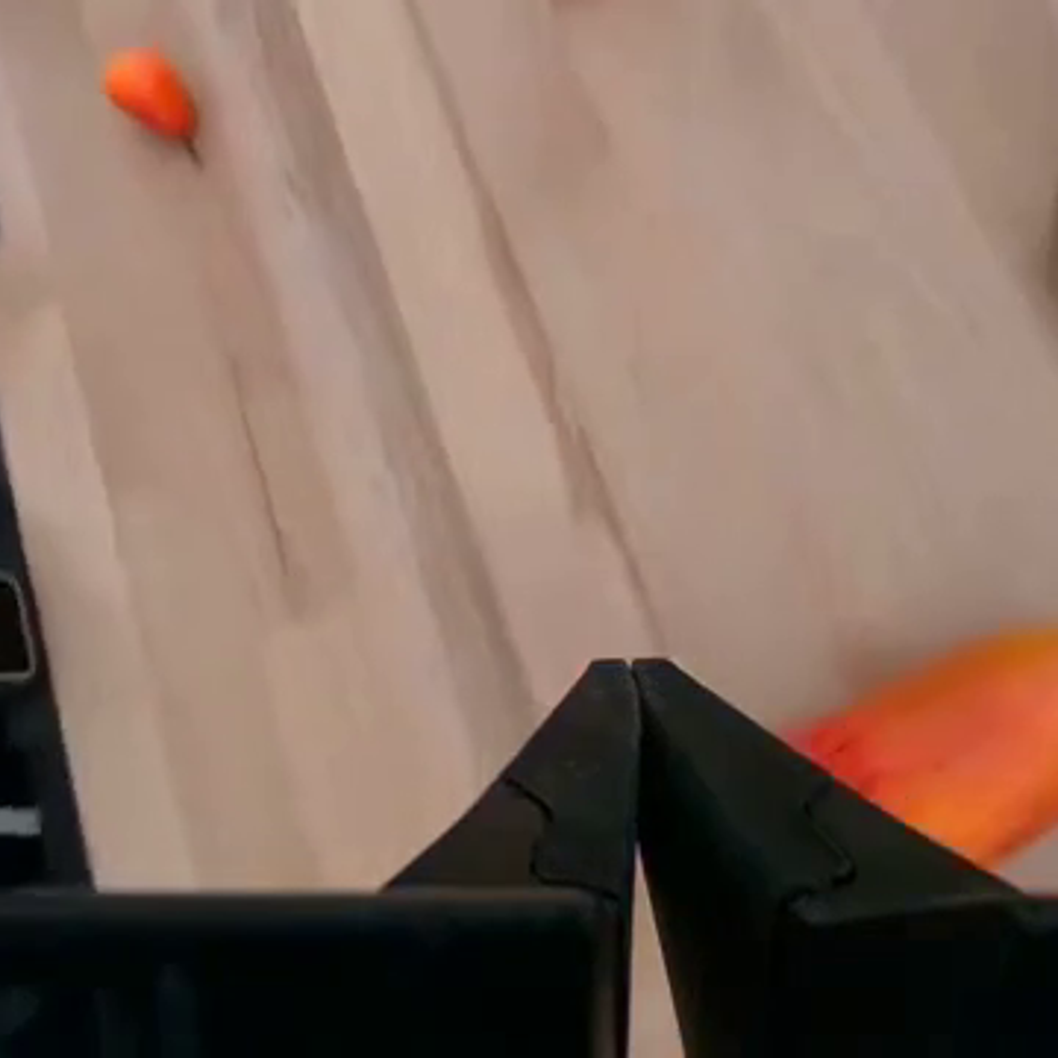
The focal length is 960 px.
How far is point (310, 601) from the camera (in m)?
0.342
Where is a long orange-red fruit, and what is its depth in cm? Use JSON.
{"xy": [988, 739], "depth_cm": 22.5}
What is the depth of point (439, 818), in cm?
31.6
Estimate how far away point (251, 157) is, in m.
0.381
